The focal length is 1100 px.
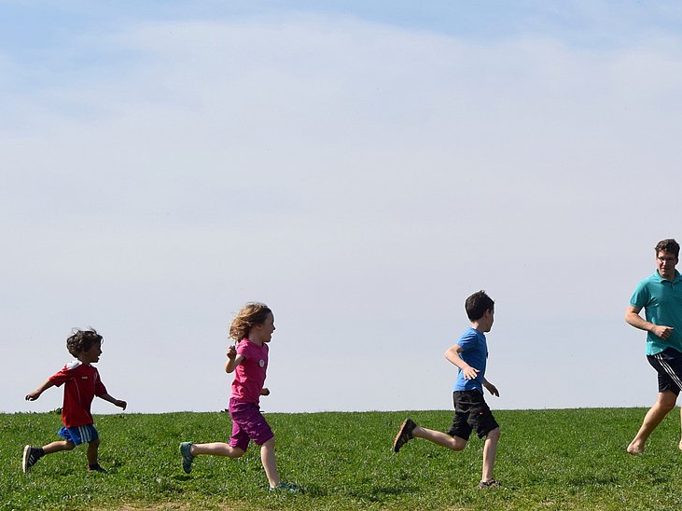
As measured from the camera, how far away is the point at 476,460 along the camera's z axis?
14.6 meters

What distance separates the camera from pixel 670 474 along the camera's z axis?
12735mm

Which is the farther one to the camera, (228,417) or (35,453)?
(228,417)

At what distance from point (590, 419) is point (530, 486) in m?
8.83

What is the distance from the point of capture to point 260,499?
450 inches

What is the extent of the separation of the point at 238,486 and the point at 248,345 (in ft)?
5.60

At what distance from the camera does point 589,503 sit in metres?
11.1

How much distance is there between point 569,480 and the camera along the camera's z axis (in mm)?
12498

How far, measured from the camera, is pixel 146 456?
1490cm

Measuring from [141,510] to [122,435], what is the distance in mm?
5975

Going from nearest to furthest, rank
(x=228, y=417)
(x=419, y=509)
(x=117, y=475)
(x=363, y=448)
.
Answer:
(x=419, y=509) < (x=117, y=475) < (x=363, y=448) < (x=228, y=417)

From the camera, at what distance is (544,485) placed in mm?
12175

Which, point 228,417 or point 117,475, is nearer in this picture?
point 117,475

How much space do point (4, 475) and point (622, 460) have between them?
7.72 metres

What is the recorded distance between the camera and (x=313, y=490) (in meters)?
11.9

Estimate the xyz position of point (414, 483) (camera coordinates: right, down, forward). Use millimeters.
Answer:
(851, 2633, 12675)

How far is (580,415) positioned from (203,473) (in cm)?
1035

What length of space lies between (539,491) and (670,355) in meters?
3.46

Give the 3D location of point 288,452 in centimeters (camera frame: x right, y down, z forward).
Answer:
(-75, 282, 1575)

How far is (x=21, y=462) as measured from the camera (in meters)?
14.7

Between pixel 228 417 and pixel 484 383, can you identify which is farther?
pixel 228 417

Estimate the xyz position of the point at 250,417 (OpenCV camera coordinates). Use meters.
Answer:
(-0.96, 1.72, 11.72)

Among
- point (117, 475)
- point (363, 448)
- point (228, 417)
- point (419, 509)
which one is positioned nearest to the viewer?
point (419, 509)
